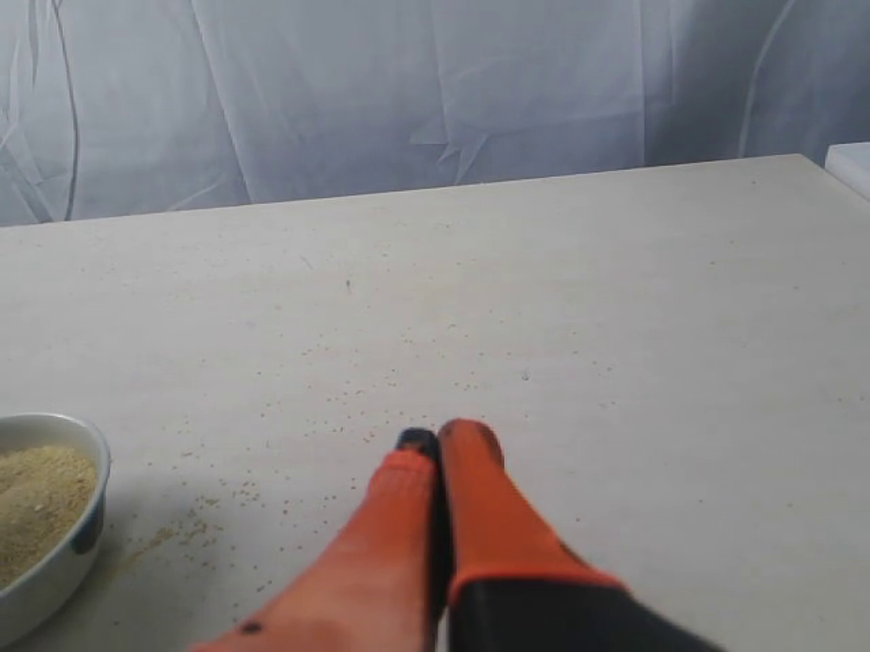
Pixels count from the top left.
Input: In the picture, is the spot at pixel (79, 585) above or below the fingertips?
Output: below
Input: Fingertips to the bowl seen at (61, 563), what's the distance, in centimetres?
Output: 22.3
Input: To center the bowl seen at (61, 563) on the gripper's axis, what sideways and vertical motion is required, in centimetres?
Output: left: 14.8, down: 11.8
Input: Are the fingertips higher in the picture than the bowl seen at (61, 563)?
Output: yes
